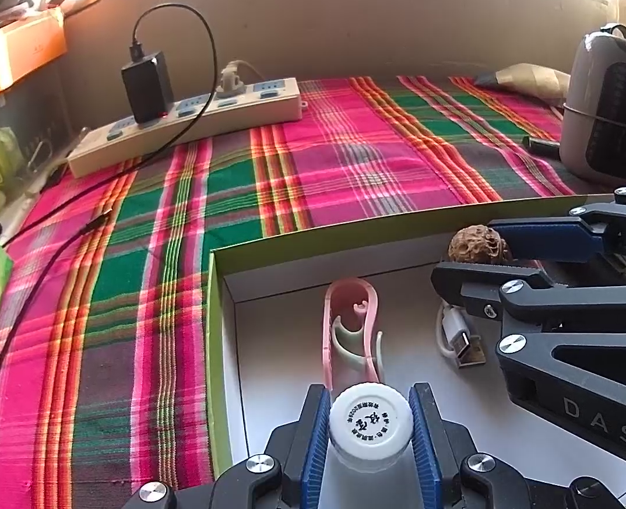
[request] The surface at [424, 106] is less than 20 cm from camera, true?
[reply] Nope
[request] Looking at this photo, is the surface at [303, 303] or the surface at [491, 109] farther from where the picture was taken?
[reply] The surface at [491, 109]
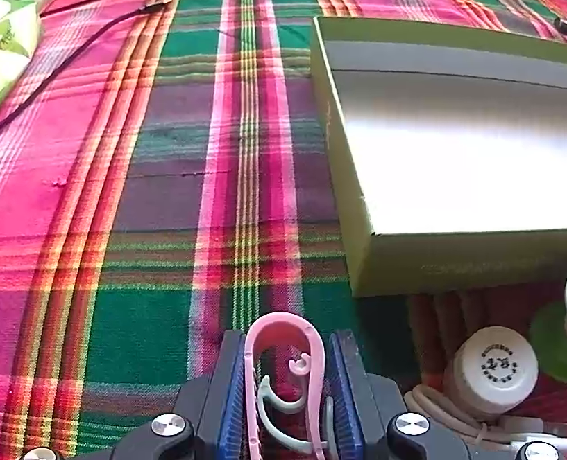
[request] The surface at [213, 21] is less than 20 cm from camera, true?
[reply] Nope
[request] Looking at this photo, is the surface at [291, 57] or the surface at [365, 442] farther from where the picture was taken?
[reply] The surface at [291, 57]
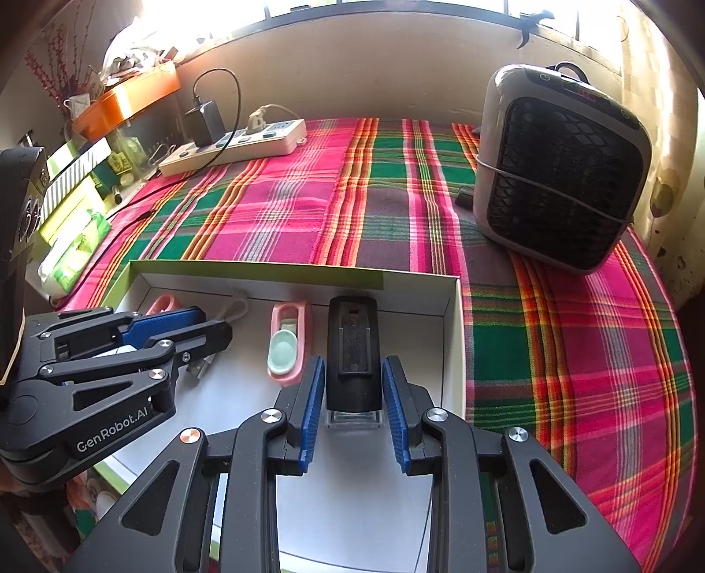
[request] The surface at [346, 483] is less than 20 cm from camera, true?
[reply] Yep
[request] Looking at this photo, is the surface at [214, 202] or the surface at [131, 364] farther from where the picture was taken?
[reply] The surface at [214, 202]
